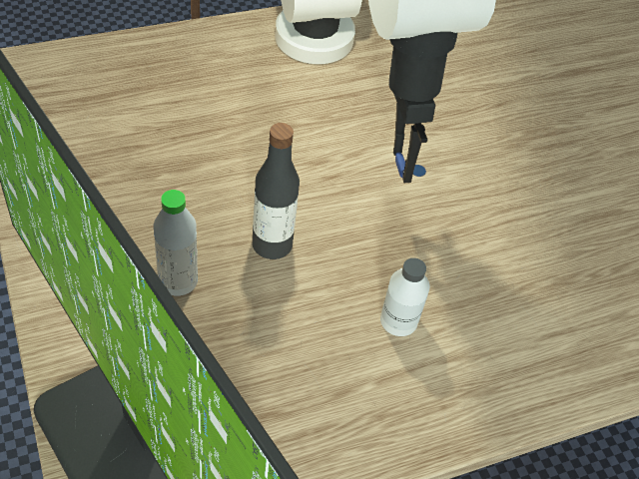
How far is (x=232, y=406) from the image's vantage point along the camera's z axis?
23.74 inches

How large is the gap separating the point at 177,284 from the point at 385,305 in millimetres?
285

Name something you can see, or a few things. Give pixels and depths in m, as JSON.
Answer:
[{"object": "bottle", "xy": [276, 197], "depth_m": 1.163}]

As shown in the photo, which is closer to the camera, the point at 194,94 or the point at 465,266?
the point at 465,266

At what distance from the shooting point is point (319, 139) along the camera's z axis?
143.2 cm

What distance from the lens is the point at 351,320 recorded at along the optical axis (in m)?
1.218

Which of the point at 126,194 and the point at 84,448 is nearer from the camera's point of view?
the point at 84,448

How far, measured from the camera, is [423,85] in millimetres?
1080

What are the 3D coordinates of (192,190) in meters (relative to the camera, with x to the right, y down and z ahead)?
(-0.194, -0.075, 1.338)

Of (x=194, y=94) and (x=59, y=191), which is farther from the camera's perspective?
(x=194, y=94)

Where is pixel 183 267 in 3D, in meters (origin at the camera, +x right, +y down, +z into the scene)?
(-0.182, 0.038, 1.169)

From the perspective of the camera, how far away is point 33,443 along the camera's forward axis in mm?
1909

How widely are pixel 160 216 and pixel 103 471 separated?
31.9cm

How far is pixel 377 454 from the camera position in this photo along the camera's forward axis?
3.599ft

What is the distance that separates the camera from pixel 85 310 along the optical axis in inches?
37.09

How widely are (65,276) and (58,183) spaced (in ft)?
0.672

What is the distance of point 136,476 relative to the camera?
3.413 ft

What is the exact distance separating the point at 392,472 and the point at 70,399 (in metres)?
0.411
